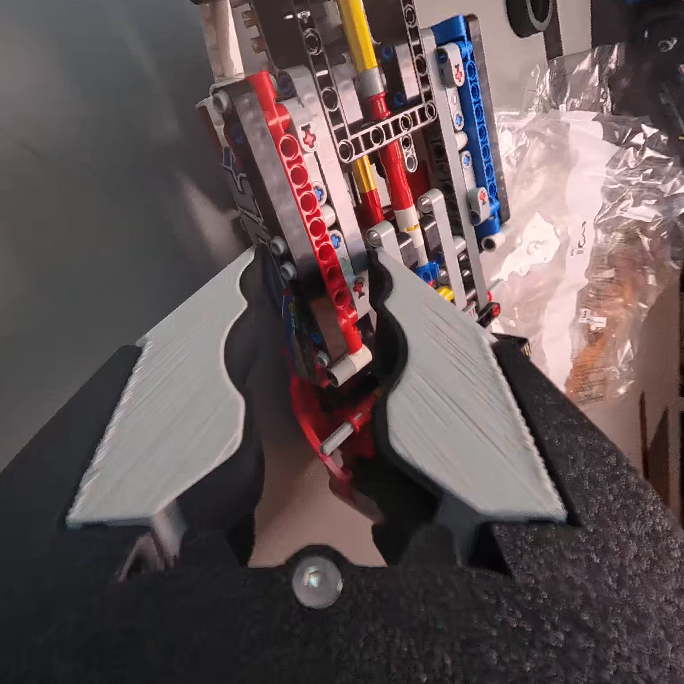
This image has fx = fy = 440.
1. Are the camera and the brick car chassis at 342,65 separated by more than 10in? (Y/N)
N.
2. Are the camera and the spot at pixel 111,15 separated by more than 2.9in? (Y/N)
Y.
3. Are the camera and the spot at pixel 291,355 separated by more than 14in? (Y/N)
N.
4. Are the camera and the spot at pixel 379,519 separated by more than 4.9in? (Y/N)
Y.
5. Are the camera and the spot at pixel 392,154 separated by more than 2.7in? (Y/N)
Y.
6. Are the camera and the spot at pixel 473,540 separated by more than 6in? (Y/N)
N.
